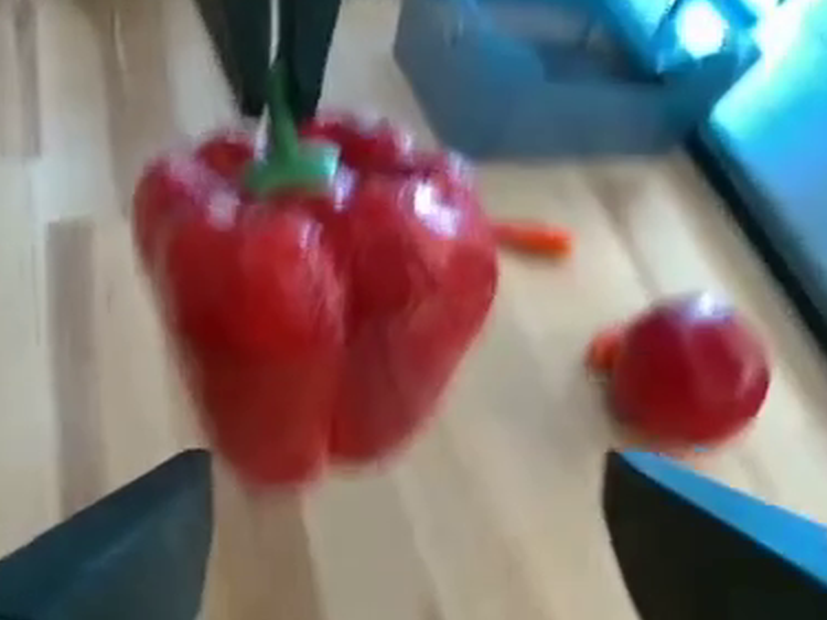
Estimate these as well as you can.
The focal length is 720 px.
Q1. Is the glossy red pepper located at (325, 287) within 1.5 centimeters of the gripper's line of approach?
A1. No.

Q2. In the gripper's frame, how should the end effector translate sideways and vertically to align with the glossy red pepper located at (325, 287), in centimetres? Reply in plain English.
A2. You'd move 1.5 centimeters to the left and 2.6 centimeters up.

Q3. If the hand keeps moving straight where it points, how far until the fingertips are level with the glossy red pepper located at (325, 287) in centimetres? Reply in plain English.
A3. I'd say 1.4 centimeters.

